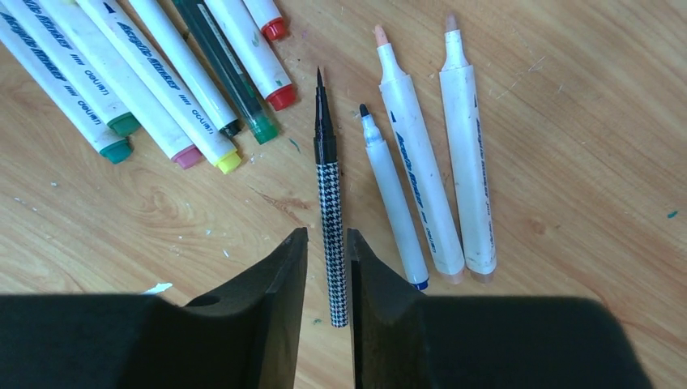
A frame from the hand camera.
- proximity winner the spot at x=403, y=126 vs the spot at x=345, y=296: the spot at x=403, y=126
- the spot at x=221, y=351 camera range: 2 inches
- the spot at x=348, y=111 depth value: 6 inches
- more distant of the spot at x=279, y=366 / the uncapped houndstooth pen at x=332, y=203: the uncapped houndstooth pen at x=332, y=203
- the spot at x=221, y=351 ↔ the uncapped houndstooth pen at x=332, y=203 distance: 4 inches
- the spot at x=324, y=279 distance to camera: 7 inches
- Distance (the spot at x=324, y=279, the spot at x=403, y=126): 3 inches
